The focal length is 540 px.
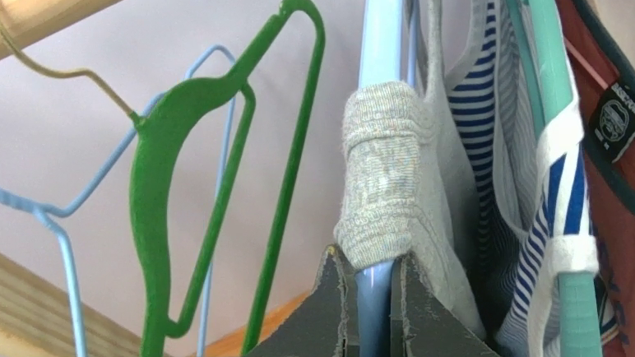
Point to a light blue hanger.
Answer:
[382, 17]

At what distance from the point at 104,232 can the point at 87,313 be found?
0.774 ft

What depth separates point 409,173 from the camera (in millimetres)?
128

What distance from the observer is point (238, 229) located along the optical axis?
2.068 ft

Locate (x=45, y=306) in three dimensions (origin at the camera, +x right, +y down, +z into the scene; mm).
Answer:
(-150, 72, 313)

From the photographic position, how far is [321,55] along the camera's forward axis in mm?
500

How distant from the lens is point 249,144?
0.55 meters

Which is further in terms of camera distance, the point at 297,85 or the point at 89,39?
the point at 297,85

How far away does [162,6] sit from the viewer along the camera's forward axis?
436mm

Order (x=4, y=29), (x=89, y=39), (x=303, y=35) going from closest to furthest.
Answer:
(x=4, y=29) → (x=89, y=39) → (x=303, y=35)

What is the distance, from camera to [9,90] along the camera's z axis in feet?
1.46

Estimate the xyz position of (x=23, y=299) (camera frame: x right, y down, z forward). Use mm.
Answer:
(-154, 65, 300)

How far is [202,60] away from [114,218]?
19.8cm

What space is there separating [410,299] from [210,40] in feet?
1.33

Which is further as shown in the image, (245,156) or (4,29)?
(245,156)

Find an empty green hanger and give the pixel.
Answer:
(194, 141)

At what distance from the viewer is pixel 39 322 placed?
0.30 meters

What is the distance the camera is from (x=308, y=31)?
489 mm
